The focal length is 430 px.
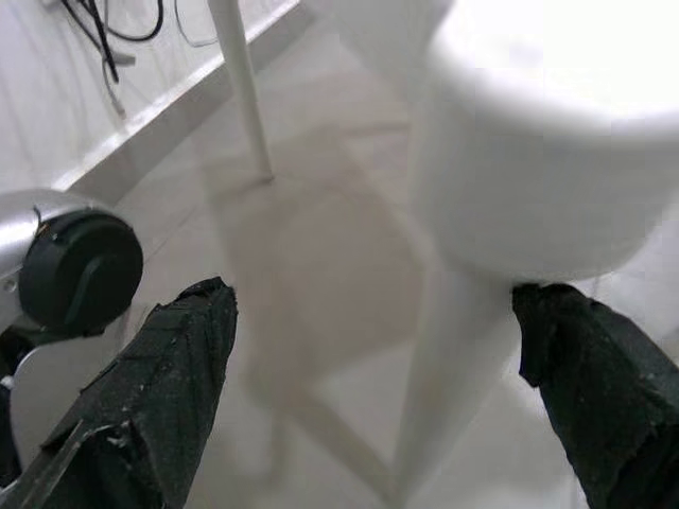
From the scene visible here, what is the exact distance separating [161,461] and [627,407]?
70mm

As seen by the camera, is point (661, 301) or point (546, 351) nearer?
point (546, 351)

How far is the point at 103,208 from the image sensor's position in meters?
0.304

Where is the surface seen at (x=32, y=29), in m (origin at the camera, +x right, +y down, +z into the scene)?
(-0.370, -0.274, 0.528)

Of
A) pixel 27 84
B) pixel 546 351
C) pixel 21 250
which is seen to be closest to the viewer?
pixel 546 351

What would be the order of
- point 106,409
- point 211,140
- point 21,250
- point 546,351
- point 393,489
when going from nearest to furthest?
point 106,409, point 546,351, point 21,250, point 393,489, point 211,140

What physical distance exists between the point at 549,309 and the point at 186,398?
0.225ft

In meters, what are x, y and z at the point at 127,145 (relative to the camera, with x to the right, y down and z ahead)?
(-0.345, -0.179, 0.711)

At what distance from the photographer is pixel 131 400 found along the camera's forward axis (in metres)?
0.061

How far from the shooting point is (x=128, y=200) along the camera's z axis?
0.697 metres

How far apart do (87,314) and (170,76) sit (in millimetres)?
588

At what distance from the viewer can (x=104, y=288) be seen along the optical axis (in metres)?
0.290

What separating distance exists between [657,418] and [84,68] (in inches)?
28.62

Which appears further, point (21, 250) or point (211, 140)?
point (211, 140)

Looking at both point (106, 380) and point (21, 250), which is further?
point (21, 250)

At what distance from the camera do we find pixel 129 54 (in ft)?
2.151

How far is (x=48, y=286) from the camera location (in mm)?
262

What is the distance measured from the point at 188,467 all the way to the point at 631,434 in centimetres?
7.1

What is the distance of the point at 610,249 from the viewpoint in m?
0.083

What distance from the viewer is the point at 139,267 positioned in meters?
0.316

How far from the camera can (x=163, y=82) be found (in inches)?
28.89

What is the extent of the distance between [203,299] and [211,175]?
2.234ft

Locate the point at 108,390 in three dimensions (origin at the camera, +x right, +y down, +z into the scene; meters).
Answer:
(-0.034, 0.020, 0.064)
